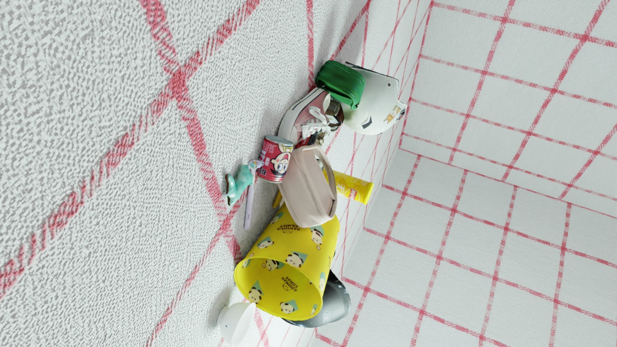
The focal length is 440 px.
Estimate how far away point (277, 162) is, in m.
0.96
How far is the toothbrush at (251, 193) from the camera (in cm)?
100.1
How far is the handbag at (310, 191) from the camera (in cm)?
113.1
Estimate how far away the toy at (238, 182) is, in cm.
89.7
